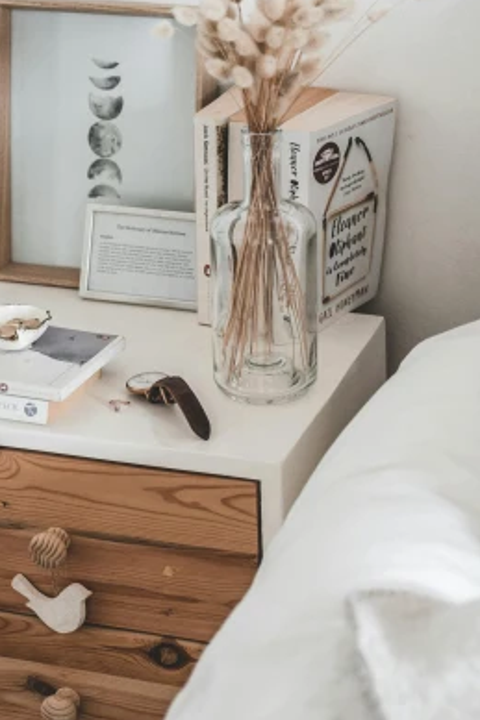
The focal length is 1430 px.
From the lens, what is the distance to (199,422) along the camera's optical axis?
1.27 metres

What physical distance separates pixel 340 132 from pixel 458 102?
0.53 ft

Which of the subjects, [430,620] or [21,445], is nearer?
[430,620]

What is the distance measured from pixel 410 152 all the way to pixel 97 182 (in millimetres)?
355

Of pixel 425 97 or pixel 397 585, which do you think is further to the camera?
pixel 425 97

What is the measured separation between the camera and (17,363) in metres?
1.34

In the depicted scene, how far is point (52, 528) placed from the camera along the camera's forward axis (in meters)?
1.31

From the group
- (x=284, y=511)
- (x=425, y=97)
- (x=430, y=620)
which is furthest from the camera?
(x=425, y=97)

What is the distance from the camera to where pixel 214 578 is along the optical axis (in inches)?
51.0

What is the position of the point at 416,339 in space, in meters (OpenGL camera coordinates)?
(0.20, 0.02, -1.61)

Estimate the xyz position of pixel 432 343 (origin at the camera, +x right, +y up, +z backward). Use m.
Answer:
(0.18, 0.02, -1.35)

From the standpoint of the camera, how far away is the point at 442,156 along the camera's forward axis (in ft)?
4.99

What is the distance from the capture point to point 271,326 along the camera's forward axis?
4.46ft

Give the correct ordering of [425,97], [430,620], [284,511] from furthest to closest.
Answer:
[425,97] > [284,511] > [430,620]

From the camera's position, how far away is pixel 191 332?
1517mm

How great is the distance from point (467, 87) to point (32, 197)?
1.68ft

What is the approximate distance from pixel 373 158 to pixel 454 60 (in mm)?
132

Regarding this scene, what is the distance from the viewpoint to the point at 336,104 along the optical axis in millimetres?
1469

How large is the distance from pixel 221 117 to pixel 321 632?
2.29 ft

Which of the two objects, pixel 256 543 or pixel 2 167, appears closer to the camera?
pixel 256 543

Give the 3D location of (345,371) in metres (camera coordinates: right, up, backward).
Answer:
(0.10, -0.01, -1.41)

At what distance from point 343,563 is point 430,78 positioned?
2.33 feet

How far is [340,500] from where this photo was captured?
105 cm
